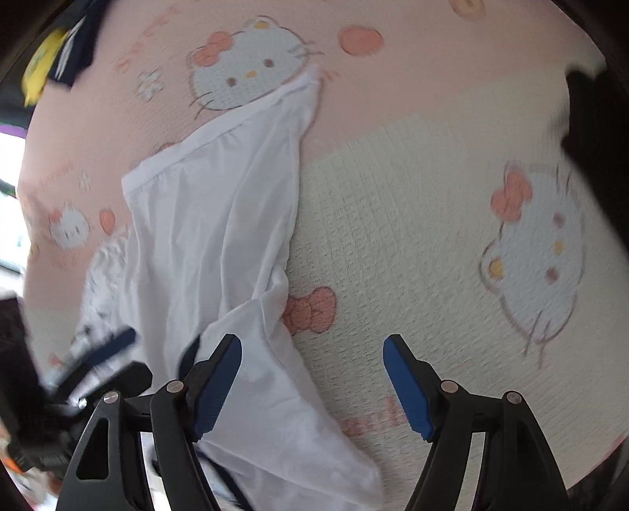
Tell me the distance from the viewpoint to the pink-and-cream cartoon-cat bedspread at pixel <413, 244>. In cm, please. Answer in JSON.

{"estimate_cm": 15.4}

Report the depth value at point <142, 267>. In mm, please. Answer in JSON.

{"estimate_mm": 260}

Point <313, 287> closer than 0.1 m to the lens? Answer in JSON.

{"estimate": false}

